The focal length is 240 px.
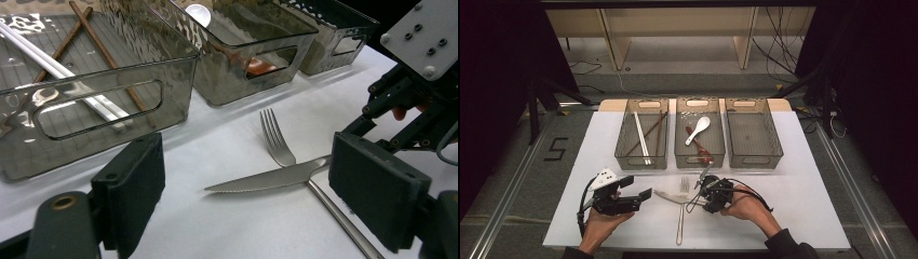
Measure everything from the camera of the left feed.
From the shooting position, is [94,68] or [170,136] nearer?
[170,136]

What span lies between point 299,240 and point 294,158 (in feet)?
0.260

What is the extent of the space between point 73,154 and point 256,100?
0.199 meters

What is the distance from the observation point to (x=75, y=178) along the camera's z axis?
174mm

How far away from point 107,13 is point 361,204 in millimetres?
382

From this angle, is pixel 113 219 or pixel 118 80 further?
pixel 118 80

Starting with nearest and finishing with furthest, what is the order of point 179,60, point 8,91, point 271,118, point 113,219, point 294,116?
point 113,219 → point 8,91 → point 179,60 → point 271,118 → point 294,116

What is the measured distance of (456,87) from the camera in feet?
0.593

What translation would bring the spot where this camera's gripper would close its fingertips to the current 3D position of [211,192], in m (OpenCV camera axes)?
(-0.024, 0.044, 0.078)

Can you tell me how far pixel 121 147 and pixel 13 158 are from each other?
0.070m

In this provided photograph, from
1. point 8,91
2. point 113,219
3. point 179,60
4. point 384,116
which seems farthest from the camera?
point 384,116

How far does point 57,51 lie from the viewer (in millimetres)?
254

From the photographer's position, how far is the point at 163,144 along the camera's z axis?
215 millimetres

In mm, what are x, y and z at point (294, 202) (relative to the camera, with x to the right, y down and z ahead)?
(57, 63, 203)

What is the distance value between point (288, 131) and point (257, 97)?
0.200 ft

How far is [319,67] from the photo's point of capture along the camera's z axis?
1.159 ft

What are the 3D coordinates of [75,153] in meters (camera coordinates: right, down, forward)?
(-0.116, 0.018, 0.176)

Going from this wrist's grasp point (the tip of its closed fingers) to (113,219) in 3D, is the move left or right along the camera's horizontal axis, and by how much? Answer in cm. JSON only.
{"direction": "left", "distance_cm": 4.2}

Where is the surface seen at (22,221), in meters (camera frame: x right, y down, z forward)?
(-0.131, 0.058, 0.148)

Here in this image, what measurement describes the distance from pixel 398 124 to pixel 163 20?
1.097 ft

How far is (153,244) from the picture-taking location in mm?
156

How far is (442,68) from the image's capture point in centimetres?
16.1

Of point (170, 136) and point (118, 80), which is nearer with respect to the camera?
point (118, 80)

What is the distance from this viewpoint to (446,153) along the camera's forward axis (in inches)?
11.97

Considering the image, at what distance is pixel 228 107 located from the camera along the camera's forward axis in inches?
10.68

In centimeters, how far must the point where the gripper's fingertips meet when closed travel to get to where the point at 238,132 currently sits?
13.4

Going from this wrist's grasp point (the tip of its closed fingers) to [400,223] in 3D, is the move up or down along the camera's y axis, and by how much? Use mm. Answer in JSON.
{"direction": "down", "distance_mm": 20}
